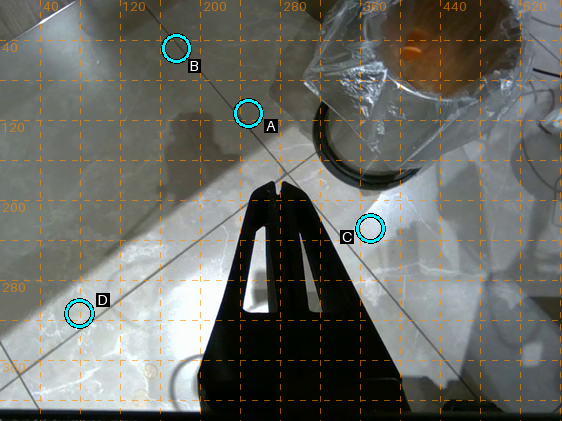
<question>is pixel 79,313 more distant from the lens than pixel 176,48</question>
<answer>No</answer>
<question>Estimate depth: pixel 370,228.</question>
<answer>77.2 cm</answer>
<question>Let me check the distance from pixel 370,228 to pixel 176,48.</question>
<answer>58.2 cm</answer>
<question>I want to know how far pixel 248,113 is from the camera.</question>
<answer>82.2 cm</answer>
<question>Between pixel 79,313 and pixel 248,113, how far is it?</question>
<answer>52.6 cm</answer>
